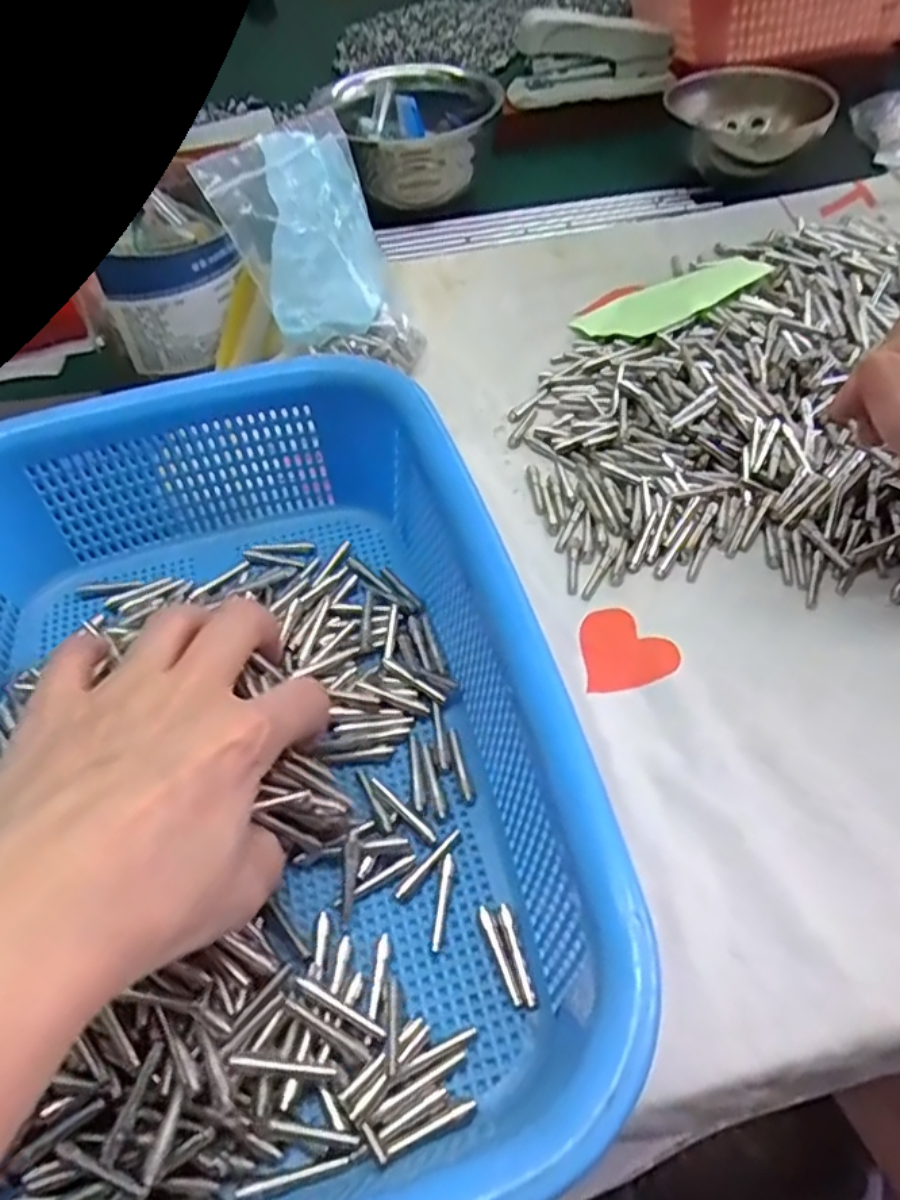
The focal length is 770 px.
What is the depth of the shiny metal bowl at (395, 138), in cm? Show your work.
Edge pixels: (310, 107), (503, 107)
Actual size ≈ 13.1 cm
Size in the image = 503 - 310 = 193 px
Depth = focal length * actual size / size in the image = 770 * 13.1 / 193 = 52.3 cm
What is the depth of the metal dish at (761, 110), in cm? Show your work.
Edge pixels: (664, 95), (829, 129)
Actual size ≈ 11.5 cm
Size in the image = sqrt((829 - 664)^2 + (129 - 95)^2) = 168 px
Depth = focal length * actual size / size in the image = 770 * 11.5 / 168 = 52.7 cm
